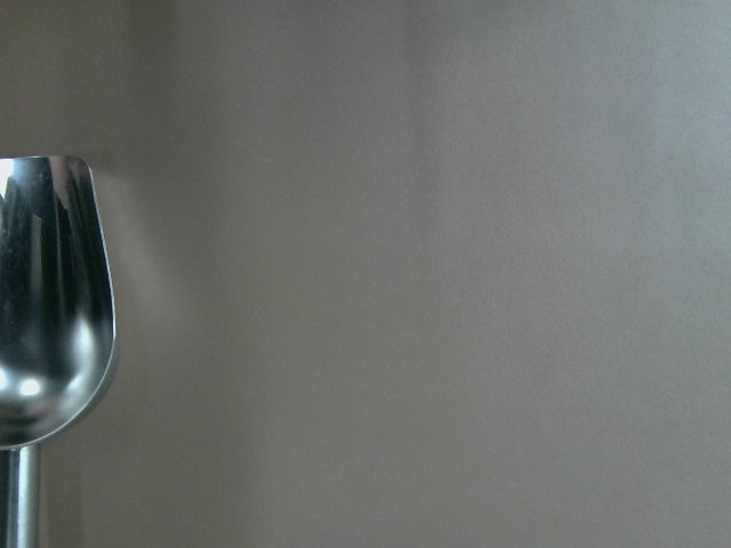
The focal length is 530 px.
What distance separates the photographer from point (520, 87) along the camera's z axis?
0.294 metres

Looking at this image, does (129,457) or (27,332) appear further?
(129,457)

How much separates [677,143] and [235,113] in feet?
0.813

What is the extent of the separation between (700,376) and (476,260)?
0.474 ft

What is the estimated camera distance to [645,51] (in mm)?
297

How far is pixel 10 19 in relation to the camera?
28.2 cm

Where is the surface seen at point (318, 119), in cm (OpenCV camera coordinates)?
(-2.7, -8.4, 29.0)

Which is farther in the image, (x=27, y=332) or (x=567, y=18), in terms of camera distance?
(x=567, y=18)

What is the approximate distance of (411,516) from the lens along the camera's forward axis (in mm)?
292

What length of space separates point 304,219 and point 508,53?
0.482ft

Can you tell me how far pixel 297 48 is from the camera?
28.9 centimetres

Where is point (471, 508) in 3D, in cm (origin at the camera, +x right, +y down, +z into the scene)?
(5.8, 13.2, 29.4)

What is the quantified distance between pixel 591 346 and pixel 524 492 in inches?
3.54

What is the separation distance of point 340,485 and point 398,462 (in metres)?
0.034

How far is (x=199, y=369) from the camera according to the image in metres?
0.288

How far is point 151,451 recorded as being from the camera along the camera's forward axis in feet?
0.940

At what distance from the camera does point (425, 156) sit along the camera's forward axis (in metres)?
0.292

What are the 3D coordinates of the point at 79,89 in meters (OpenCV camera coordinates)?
(-0.155, -0.099, 0.284)

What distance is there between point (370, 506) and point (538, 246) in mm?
172

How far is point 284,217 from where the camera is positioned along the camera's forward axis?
0.289 m
